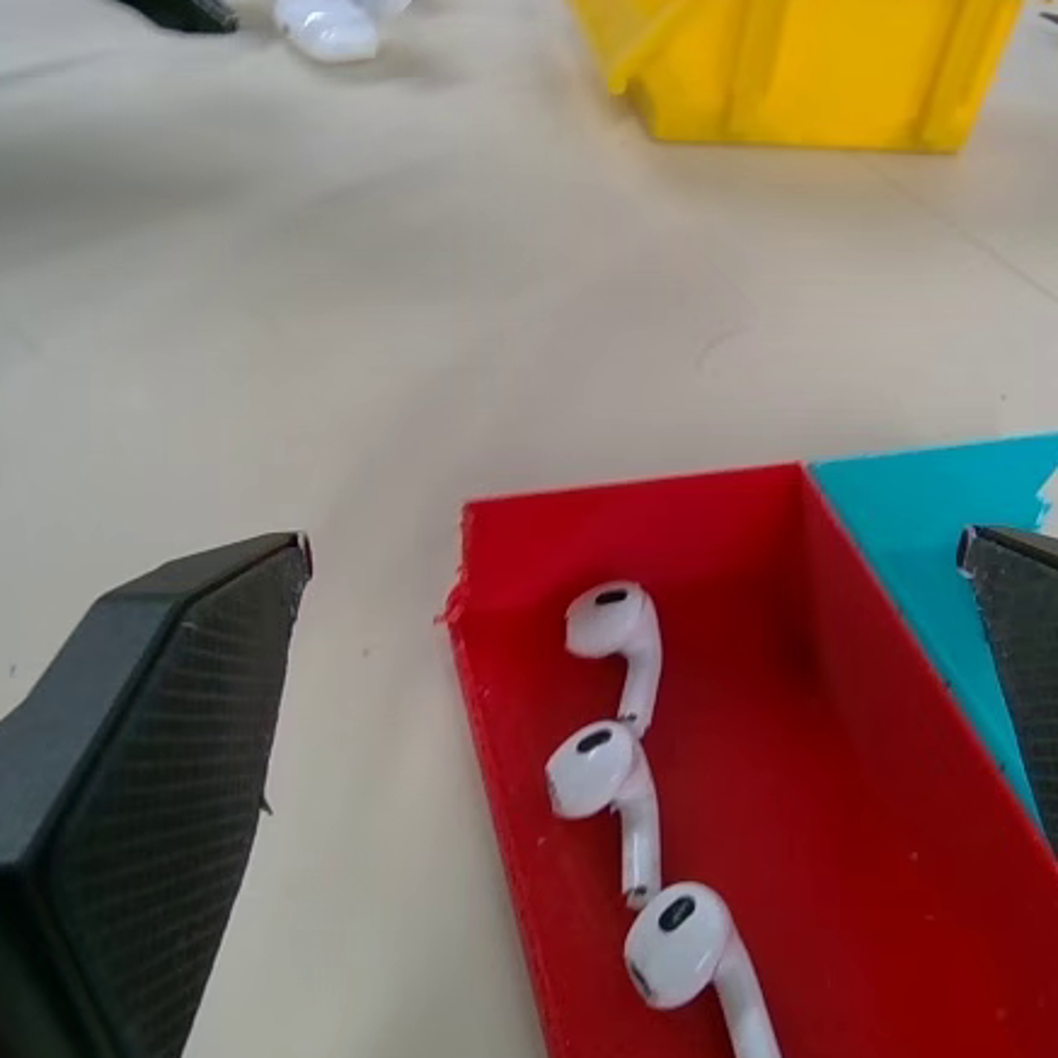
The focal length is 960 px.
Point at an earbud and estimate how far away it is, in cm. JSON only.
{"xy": [599, 771], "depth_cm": 17.7}
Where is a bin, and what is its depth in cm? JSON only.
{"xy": [744, 32], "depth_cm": 36.9}
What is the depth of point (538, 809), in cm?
18.0
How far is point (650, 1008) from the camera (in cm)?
15.6
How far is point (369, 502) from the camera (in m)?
0.233
